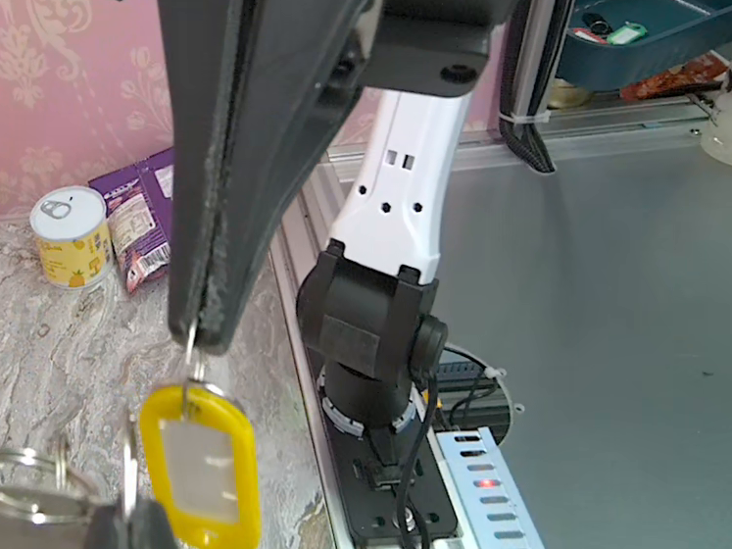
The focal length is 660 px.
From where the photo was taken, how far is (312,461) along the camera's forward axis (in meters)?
0.534

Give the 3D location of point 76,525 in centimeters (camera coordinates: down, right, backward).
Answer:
(12.8, -15.3, -35.0)

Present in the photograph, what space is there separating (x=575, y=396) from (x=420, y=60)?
47.8 cm

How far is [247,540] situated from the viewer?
0.133 meters

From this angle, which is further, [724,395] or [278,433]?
[724,395]

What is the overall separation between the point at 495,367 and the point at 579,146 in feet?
1.028

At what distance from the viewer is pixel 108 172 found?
28.94 inches

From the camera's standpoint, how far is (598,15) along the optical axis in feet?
3.067

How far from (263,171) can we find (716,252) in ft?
2.254

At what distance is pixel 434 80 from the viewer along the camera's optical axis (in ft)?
0.563

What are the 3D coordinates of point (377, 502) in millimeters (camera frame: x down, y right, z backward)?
(143, 0, -513)

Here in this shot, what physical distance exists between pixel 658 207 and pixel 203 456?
70.9 centimetres

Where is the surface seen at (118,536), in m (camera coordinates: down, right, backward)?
(0.031, -0.031, -0.085)

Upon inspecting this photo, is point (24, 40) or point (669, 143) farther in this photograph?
point (669, 143)

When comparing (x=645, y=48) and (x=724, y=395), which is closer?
(x=724, y=395)

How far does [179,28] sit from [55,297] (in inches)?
21.94

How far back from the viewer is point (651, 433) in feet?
1.950

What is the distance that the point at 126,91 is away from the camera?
674 millimetres

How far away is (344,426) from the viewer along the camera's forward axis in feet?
1.774

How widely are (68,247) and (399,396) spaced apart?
30.8 cm

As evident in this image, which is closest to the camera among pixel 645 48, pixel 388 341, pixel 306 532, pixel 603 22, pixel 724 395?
pixel 388 341

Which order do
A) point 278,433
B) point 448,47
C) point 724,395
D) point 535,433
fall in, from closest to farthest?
point 448,47, point 278,433, point 535,433, point 724,395

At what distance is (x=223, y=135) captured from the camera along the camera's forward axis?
112 millimetres
